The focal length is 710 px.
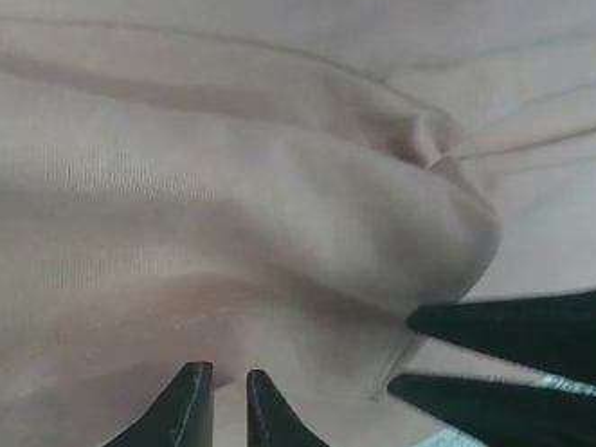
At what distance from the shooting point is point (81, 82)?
152 millimetres

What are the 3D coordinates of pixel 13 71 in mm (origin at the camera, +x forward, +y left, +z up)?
(142, 58, 31)

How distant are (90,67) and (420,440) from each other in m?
0.200

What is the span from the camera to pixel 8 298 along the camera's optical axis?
0.144m

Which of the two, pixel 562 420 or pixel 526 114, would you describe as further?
pixel 526 114

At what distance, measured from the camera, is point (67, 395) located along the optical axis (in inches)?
6.24

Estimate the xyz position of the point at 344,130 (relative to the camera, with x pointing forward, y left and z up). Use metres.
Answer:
(0.202, -0.013, 0.025)

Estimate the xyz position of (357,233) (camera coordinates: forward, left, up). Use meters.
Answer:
(0.179, -0.014, -0.003)

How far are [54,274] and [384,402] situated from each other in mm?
139

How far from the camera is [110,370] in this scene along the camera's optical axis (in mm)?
163

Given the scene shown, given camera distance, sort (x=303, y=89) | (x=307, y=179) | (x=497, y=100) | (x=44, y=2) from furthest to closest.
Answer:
(x=497, y=100) → (x=303, y=89) → (x=307, y=179) → (x=44, y=2)

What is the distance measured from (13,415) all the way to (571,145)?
0.757ft

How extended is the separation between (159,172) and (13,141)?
0.030m

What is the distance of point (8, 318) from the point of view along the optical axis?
0.145m

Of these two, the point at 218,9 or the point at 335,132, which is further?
the point at 335,132

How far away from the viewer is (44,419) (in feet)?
0.514

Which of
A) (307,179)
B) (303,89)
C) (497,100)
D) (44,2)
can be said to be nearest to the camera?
(44,2)

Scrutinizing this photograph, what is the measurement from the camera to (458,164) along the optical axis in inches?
8.91

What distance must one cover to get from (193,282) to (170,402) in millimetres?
59

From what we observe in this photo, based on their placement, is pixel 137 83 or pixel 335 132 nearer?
pixel 137 83

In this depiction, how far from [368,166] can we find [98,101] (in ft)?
0.219

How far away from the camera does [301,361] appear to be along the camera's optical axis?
0.200 metres

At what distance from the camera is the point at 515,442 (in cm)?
16.5
